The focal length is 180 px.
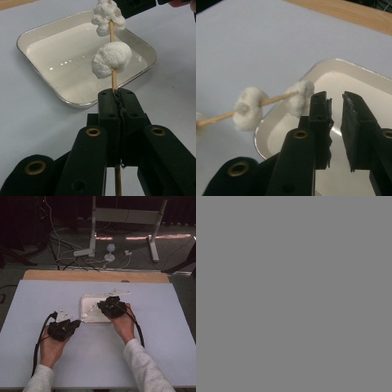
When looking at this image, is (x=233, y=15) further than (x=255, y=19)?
Yes

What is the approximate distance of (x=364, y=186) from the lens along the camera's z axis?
5.93 inches

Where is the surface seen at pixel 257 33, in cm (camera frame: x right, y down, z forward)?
(-6.3, -11.4, 32.6)

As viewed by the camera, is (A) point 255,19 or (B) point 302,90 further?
(A) point 255,19

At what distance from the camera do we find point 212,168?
0.193 meters

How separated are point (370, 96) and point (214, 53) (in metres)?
0.256

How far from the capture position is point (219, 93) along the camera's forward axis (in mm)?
255

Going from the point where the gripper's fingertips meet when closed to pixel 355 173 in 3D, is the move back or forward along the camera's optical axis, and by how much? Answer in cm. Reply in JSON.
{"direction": "forward", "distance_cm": 4.8}

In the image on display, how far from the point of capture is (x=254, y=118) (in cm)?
9.9

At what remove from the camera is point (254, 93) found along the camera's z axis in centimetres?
9.9

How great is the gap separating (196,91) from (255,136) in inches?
5.33

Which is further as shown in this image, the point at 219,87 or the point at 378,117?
the point at 219,87

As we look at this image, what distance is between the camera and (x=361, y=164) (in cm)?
7.3

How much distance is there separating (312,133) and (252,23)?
32.8 centimetres

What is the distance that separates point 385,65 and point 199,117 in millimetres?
222

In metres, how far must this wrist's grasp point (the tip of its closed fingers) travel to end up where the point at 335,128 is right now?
0.085

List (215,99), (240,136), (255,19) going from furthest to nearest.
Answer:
(255,19) > (215,99) > (240,136)

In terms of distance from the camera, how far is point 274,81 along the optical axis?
249 mm

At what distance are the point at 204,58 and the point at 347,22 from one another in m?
0.247

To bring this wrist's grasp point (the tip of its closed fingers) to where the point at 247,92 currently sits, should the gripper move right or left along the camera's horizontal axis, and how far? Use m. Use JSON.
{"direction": "left", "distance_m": 0.048}

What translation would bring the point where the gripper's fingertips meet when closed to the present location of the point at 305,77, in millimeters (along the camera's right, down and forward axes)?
(-10, -32, 108)

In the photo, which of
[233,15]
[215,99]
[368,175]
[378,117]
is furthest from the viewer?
[233,15]

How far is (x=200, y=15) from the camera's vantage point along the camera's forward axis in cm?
40.3

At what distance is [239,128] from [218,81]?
0.190m

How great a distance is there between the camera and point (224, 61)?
0.294m

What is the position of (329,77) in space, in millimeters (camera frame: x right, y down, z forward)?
(48, -28, 233)

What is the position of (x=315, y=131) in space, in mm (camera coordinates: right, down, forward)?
(9, 15, 76)
